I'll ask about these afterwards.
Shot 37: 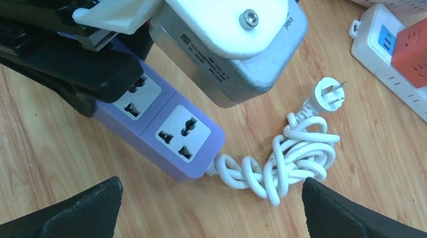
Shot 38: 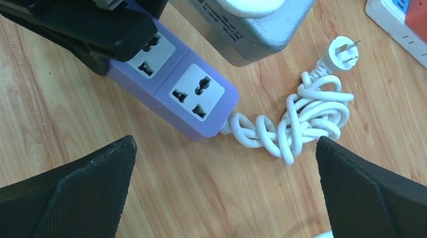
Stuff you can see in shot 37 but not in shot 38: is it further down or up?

up

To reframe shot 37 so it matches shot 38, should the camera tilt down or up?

down

